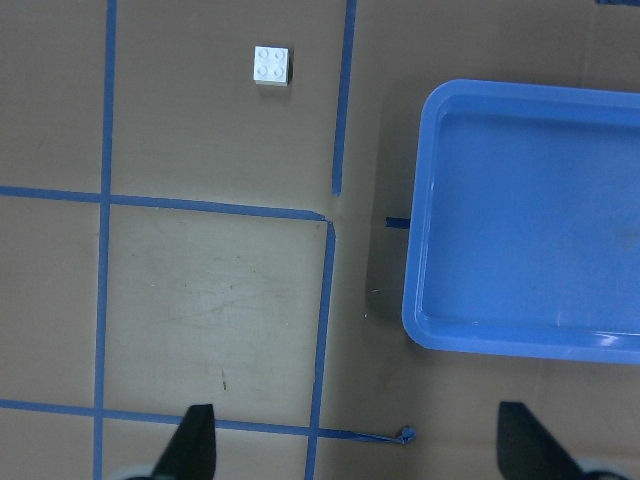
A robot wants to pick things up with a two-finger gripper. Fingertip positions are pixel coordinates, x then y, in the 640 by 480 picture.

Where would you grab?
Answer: [[245, 65], [299, 69]]

